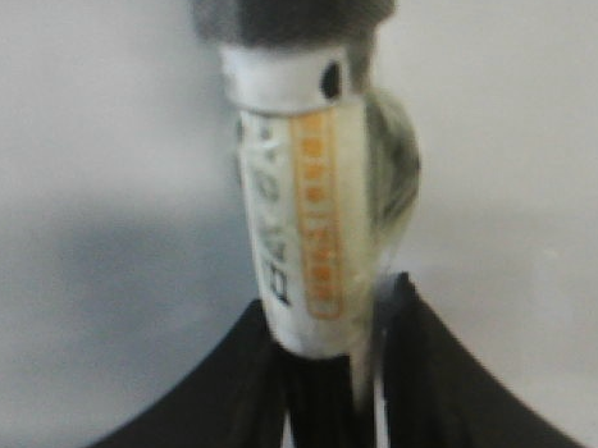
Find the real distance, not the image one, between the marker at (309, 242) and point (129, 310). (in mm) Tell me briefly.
The distance from the marker at (309, 242) to point (129, 310) is 78 mm.
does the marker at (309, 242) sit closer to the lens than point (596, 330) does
yes
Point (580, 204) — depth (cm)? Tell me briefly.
From the lens, point (580, 204) is about 12.6 cm away.
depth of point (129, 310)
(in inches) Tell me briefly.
From the lens, point (129, 310) is about 5.8 in away.
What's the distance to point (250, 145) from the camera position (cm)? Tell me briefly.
The estimated depth of point (250, 145) from the camera is 7.9 cm.
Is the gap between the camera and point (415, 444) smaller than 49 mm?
no
